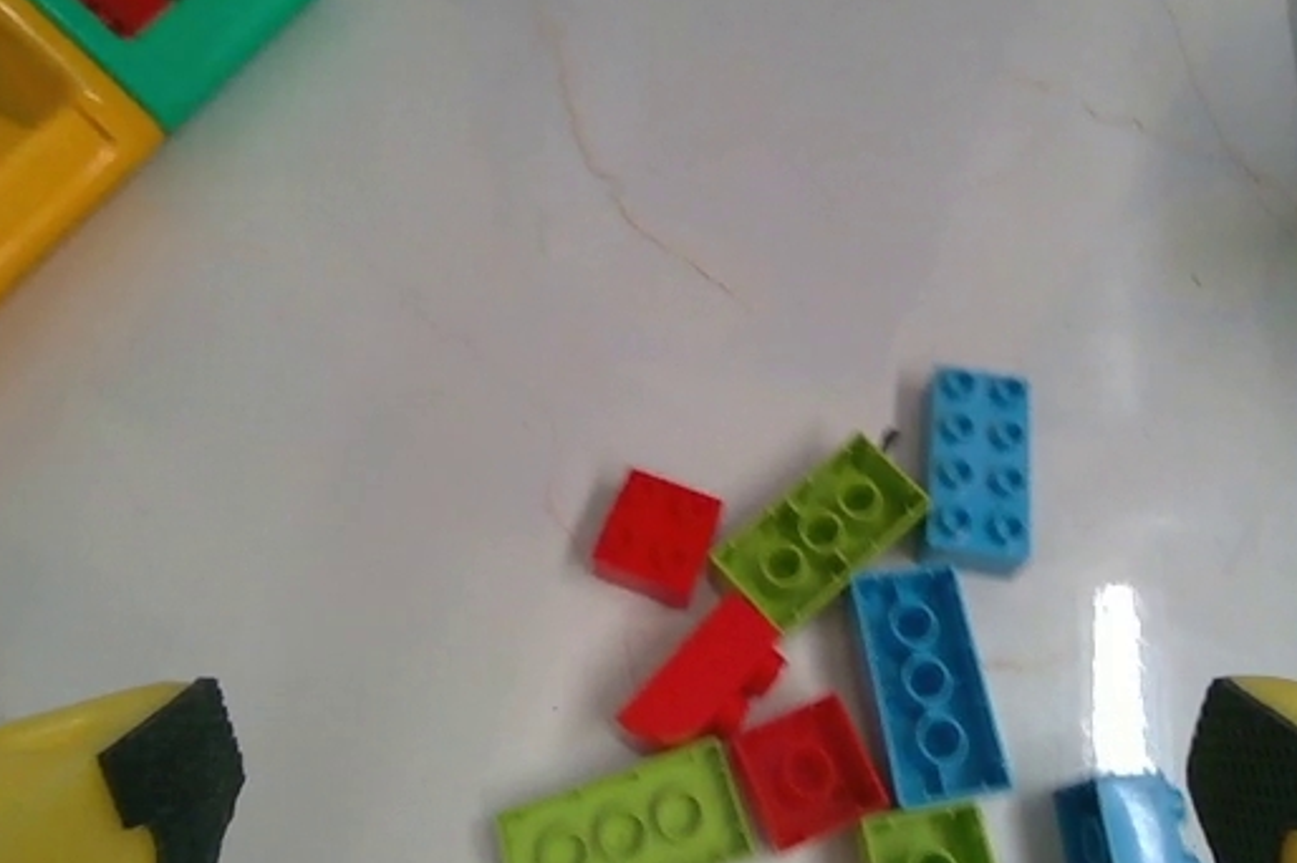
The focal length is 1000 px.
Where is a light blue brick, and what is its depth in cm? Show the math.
Pixel: (937, 722)
Edges: (904, 570), (956, 799)
Span in the image = sqrt((956 - 904)^2 + (799 - 570)^2) = 235 px
Physical span ≈ 6.3 cm
Distance from the camera = focal length * physical span / span in the image = 1000 * 6.3 / 235 = 26.8 cm
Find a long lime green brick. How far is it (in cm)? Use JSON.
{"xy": [634, 831], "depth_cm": 26.6}
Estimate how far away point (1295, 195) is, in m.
0.397
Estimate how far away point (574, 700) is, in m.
0.291
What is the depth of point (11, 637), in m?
0.294
